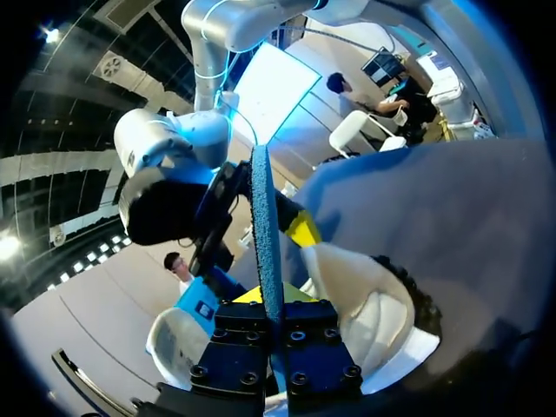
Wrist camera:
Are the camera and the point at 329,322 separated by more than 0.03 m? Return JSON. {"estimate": true}
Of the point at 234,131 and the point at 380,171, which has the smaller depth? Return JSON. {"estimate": "point at 380,171"}
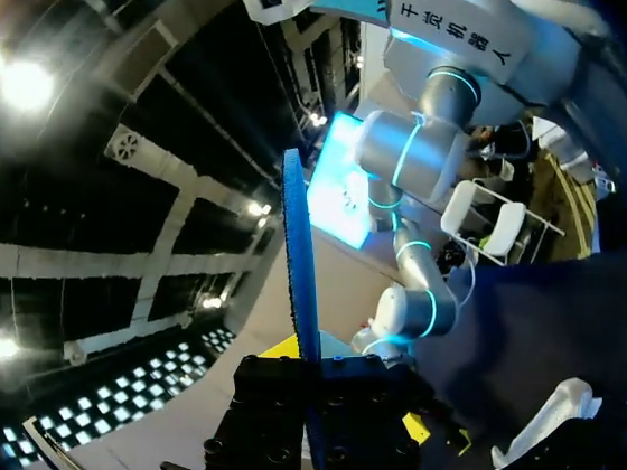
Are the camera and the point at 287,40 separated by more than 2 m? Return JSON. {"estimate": true}
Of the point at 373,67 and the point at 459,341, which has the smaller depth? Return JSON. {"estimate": "point at 459,341"}
